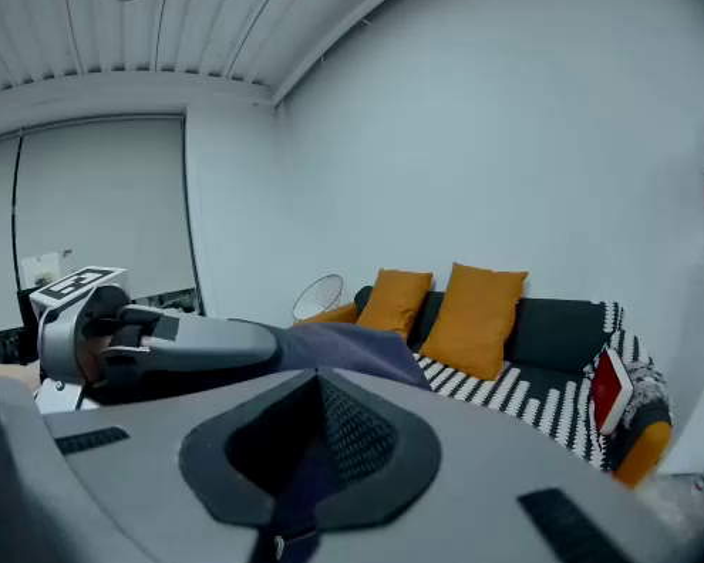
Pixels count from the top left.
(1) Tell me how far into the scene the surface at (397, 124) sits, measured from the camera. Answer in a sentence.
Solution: I'd estimate 122 cm.
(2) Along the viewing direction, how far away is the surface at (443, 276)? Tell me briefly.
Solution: 128 cm, roughly.
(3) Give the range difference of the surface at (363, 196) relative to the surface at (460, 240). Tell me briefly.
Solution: Estimated 37 cm.
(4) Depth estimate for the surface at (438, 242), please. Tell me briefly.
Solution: Depth: 126 cm.
